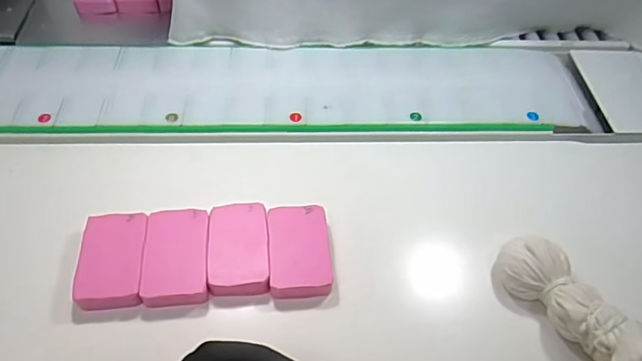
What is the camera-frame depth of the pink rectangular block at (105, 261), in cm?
36.8
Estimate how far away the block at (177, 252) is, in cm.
37.4
